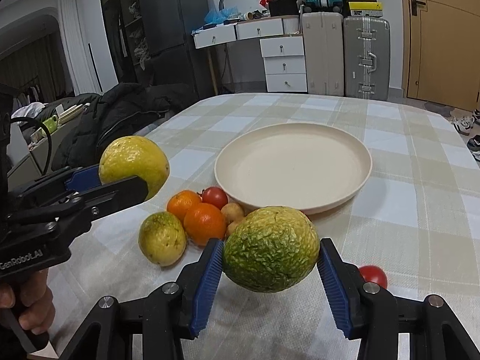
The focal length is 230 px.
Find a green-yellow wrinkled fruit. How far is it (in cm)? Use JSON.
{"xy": [272, 249], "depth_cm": 9.8}
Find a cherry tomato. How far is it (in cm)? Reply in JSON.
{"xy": [371, 272], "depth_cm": 14.5}
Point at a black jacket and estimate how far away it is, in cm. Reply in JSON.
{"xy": [128, 107], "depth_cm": 70.2}
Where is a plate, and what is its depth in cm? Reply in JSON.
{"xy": [307, 167], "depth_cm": 29.3}
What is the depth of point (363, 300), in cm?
7.2
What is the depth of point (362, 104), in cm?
47.9
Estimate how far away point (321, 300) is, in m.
0.16
